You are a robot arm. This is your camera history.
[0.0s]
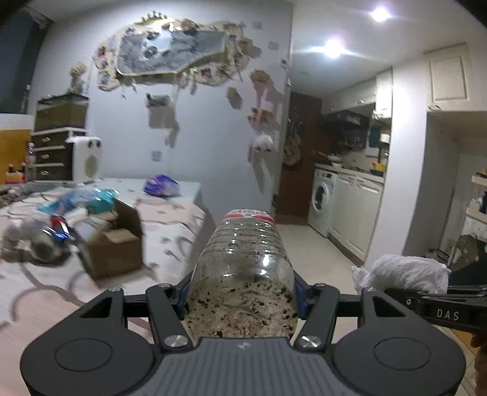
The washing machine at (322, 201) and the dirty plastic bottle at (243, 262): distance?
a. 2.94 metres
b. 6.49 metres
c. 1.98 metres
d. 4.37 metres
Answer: a. 2.94 metres
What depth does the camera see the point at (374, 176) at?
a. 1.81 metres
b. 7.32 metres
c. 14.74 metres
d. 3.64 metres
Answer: a. 1.81 metres
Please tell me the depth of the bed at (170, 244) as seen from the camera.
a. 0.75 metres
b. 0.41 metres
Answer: b. 0.41 metres
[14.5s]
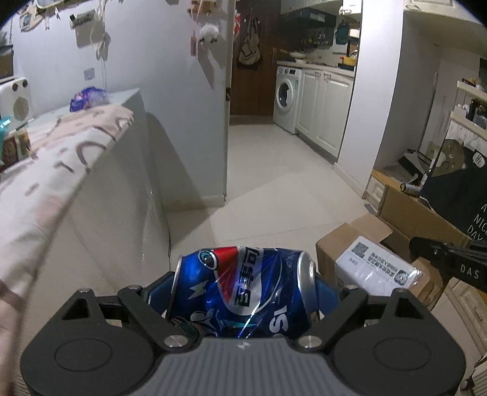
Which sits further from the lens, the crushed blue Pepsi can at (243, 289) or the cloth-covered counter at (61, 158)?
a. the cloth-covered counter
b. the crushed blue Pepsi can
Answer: a. the cloth-covered counter
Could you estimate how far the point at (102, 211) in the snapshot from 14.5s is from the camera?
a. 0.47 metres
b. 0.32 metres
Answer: b. 0.32 metres
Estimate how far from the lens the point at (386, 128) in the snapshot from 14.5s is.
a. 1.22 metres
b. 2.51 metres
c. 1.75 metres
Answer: a. 1.22 metres
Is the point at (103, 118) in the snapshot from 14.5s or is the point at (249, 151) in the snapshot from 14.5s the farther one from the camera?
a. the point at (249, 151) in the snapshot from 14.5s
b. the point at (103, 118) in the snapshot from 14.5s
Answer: a. the point at (249, 151) in the snapshot from 14.5s
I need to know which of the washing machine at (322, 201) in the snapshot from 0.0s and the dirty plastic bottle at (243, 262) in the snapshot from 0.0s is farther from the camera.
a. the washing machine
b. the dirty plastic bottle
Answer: a. the washing machine
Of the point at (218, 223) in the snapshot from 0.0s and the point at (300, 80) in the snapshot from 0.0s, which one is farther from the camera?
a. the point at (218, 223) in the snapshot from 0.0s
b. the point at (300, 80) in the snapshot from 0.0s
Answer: b. the point at (300, 80) in the snapshot from 0.0s
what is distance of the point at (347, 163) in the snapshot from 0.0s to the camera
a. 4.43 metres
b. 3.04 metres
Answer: b. 3.04 metres
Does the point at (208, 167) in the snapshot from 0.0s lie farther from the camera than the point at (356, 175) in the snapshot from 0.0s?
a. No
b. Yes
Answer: a. No
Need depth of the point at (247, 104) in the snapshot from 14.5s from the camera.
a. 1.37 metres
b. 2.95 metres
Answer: b. 2.95 metres
